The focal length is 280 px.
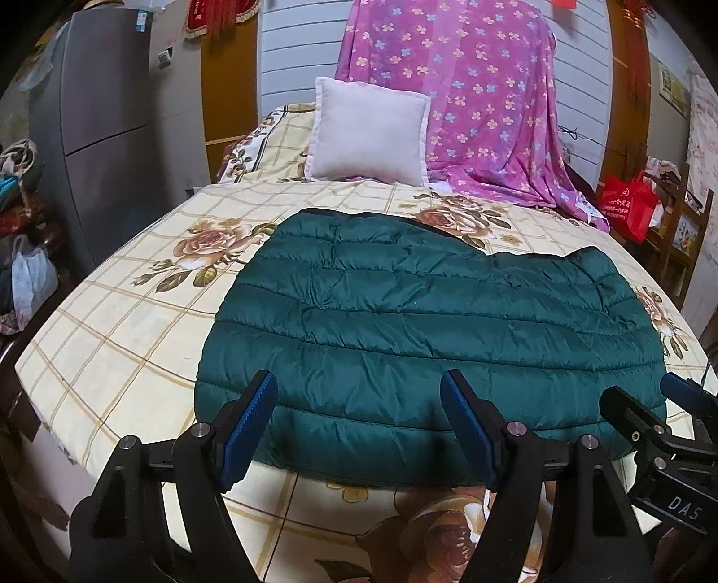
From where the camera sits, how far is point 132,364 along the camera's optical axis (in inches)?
9.47

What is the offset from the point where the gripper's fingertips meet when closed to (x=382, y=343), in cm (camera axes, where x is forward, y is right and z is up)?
(4.4, 1.5, 0.8)

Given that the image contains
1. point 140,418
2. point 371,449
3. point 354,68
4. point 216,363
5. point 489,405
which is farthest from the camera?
point 354,68

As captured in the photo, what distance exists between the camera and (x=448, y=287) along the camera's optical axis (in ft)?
0.669

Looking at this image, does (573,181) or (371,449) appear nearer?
(371,449)

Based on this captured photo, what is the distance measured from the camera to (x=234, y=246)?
18.02 inches

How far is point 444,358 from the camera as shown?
0.541 ft

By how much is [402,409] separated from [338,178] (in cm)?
84.6

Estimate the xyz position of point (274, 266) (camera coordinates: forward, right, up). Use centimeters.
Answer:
(23.6, -7.5, 3.1)

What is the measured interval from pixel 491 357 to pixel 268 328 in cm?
15.0

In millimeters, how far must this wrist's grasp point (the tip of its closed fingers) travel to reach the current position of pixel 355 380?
28

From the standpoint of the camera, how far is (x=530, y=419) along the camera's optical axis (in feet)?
0.440

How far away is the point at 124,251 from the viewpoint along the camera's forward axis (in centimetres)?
45.9

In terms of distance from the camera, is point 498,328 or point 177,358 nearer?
point 498,328

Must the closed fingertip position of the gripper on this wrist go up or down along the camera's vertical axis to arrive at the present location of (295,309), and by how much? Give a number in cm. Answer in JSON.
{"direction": "up", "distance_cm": 2.8}

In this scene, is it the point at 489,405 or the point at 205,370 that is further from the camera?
the point at 205,370

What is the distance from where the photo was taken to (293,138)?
890mm

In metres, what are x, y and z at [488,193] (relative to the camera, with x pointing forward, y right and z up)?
(0.912, 0.491, 0.408)

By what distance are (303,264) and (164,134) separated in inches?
66.54

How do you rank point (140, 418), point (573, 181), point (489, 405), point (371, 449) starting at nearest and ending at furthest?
point (489, 405) < point (371, 449) < point (140, 418) < point (573, 181)

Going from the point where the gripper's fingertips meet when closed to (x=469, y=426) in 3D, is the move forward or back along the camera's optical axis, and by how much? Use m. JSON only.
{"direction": "back", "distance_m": 0.050}

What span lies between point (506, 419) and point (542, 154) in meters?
1.142

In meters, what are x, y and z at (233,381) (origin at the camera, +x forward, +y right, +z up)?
(0.158, -0.080, -0.051)

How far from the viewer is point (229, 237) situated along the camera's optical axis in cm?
48.8

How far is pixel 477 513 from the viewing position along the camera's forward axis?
14.9cm

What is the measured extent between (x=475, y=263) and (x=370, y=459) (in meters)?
0.185

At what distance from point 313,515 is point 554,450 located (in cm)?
17.1
